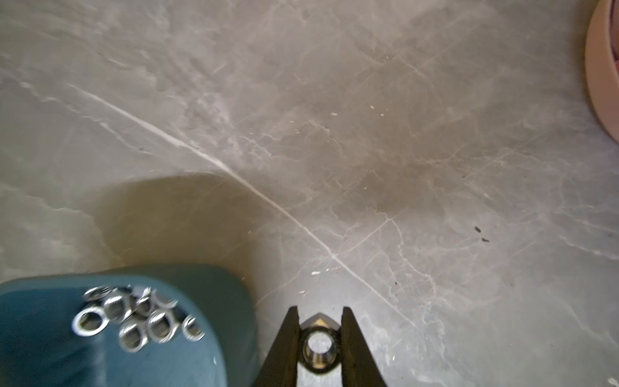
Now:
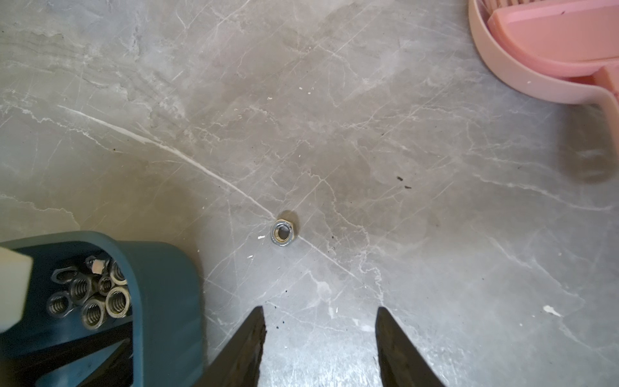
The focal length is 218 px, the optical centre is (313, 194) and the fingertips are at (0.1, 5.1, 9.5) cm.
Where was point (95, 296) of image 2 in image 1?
[134, 316]
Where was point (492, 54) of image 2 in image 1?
[611, 103]
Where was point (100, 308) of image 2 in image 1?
[140, 330]
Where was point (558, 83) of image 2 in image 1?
out of view
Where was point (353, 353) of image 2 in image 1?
out of view
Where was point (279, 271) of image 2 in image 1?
[333, 311]
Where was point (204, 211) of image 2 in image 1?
[251, 236]
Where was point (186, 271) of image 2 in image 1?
[240, 303]
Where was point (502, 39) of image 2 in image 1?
out of view
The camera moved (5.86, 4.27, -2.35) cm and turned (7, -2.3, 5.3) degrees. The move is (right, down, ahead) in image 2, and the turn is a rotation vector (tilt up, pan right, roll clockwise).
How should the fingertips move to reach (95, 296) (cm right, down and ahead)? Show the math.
Same point in image 1: (134, 316)
Lens distortion: small
Without the rotation = (134, 316) rotated by (-7, 2.3, -5.3) degrees = (148, 366)
Shift in y = 366 - 296 = 70 px
Pixels from centre = 366 - 194 = 172 px
Depth = (focal length × move down - pixels from centre × move ahead) / shift = (218 × 4.27 - 172 × (-2.35)) / 70 = (930.86 - (-404.2)) / 70 = 1335.06 / 70 = 19.1 cm
Right of the camera ≈ -19.2 cm
Down from the camera ≈ 8.4 cm
Offset = (right, down, depth) - fingertips = (-19.2, 8.4, 19.1) - (0.1, 5.1, 9.5) = (-19.3, 3.3, 9.6) cm
Between the fingers? no
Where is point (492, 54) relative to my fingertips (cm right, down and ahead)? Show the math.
Same point in image 1: (611, 103)
Lens distortion: small
Without the rotation = (611, 103) rotated by (-7, 2.3, -5.3) degrees = (612, 102)
Shift in x = 612 - 492 = 120 px
Pixels from centre = 612 - 313 = 299 px
Depth = (focal length × move right - pixels from centre × move ahead) / shift = (218 × 5.86 - 299 × (-2.35)) / 120 = (1277.48 - (-702.65)) / 120 = 1980.13 / 120 = 16.5 cm
Right of the camera ≈ 13.6 cm
Down from the camera ≈ -9.9 cm
Offset = (right, down, depth) - fingertips = (13.6, -9.9, 16.5) - (0.1, 5.1, 9.5) = (13.5, -15.0, 7.0) cm
Between the fingers? no
